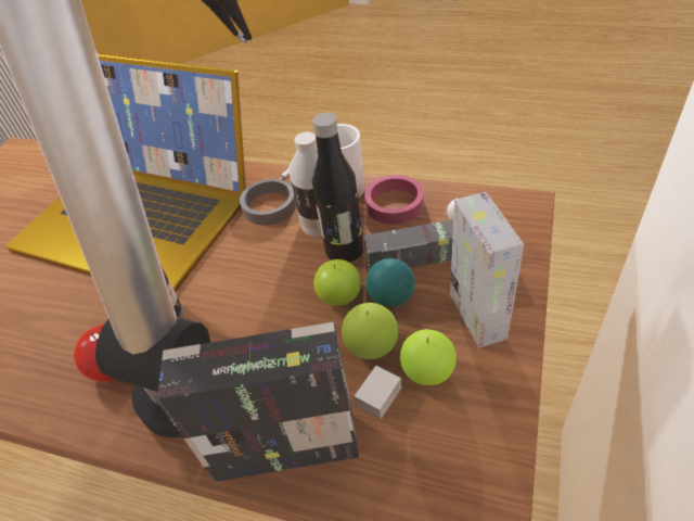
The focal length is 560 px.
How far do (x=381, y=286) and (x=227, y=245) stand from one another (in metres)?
0.292

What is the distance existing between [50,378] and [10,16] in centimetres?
51.6

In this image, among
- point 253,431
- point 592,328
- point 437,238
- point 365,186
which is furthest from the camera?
point 592,328

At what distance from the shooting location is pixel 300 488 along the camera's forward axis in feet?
2.019

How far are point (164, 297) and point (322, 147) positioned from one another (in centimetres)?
27.3

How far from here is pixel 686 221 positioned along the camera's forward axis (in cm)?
67.0

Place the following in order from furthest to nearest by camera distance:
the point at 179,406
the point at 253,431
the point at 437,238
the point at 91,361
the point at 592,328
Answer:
the point at 592,328 > the point at 437,238 > the point at 91,361 > the point at 253,431 > the point at 179,406

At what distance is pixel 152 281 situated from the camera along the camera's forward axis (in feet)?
1.817

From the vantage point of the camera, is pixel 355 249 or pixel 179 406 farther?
pixel 355 249

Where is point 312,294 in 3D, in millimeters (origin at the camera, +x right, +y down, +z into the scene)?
(-49, 49, 805)

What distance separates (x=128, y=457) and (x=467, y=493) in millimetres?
393

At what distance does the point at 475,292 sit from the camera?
66.7cm

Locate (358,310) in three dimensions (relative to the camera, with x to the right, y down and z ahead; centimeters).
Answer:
(1.4, 6.3, 69.5)

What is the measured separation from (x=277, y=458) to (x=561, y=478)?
38.86 inches

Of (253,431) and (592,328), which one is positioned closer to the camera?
(253,431)

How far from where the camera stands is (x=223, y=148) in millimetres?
923

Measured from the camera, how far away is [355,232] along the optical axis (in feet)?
2.646

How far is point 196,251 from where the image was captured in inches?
34.45

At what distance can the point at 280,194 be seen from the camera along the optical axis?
967 millimetres

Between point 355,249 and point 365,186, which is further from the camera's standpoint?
point 365,186

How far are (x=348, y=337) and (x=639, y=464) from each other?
41.2 cm

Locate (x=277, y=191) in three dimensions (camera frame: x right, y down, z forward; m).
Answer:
(-0.121, -0.120, 0.971)

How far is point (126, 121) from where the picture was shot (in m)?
0.981
